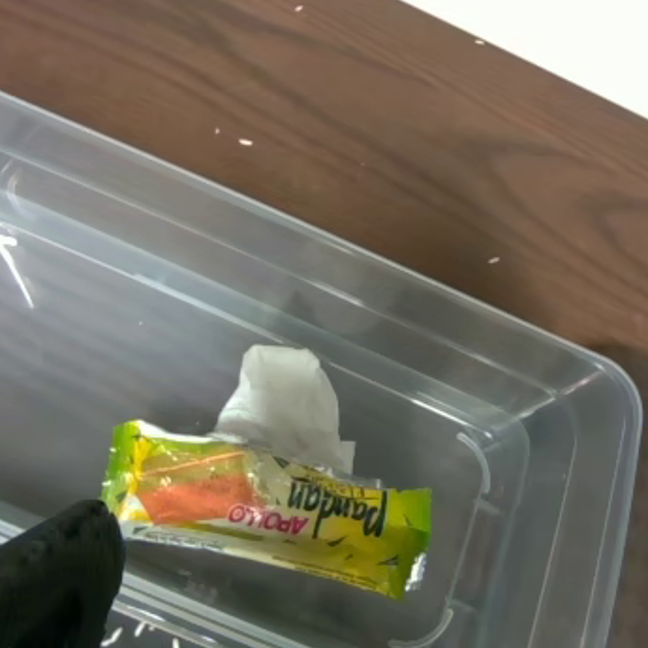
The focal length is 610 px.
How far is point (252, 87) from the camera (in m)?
0.383
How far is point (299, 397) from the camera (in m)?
0.267
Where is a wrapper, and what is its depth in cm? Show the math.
Position in the image: (201, 493)
Edges: (107, 472), (427, 544)
Span in pixels = sqrt((427 - 107)^2 + (544 - 472)^2) = 328 px
Real span ≈ 13.7 cm
Depth = focal length * real span / span in pixels = 610 * 13.7 / 328 = 25.5 cm
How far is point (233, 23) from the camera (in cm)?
40.2
